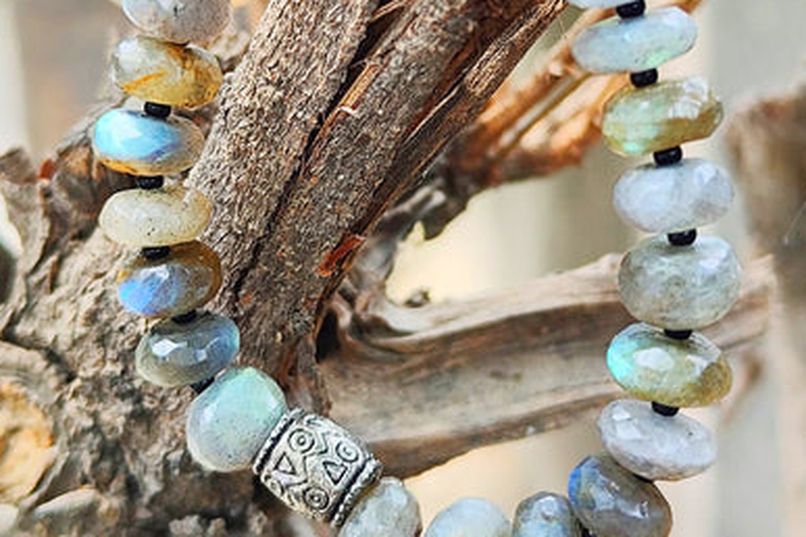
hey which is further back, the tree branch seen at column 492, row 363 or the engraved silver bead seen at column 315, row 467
tree branch
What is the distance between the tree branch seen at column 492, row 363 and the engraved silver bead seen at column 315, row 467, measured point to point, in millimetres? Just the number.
26
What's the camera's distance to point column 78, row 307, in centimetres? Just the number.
11.8
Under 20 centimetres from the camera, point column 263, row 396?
yes
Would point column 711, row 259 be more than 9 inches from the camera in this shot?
no
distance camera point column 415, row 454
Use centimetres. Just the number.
12.7
